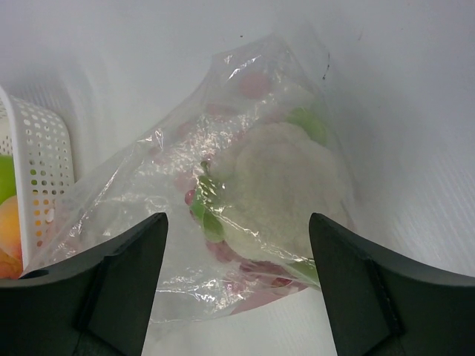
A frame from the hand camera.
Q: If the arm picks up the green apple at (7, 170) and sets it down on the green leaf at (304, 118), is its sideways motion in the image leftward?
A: No
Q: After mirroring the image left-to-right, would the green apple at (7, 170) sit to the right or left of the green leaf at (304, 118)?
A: Right
